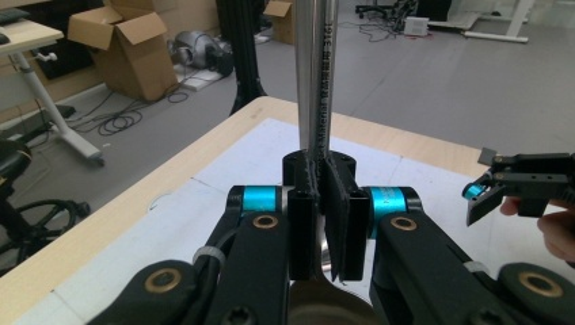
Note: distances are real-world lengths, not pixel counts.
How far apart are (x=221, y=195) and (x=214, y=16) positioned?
3010 mm

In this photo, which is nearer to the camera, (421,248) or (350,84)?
(421,248)

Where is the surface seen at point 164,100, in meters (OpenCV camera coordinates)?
(-0.851, -0.427, 2.050)

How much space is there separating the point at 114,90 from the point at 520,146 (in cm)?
261.6

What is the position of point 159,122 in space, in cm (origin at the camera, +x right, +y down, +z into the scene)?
(-79.0, -24.4, 182.2)

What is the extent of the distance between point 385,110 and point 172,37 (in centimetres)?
192.1

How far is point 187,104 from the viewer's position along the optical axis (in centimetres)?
198.9

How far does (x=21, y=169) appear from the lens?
86.1cm

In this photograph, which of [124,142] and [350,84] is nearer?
[124,142]

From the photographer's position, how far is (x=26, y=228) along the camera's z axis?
101.4 centimetres

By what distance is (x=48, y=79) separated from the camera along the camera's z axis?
2012mm

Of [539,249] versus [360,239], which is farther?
[539,249]

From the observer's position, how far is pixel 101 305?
0.963 ft

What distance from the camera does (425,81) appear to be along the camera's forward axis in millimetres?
2137

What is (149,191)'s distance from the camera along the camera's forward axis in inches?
17.35

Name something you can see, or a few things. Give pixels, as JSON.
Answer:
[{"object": "shaft", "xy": [315, 81]}]

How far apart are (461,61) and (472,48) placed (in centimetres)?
39.5

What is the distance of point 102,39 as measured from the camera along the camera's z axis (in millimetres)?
1727
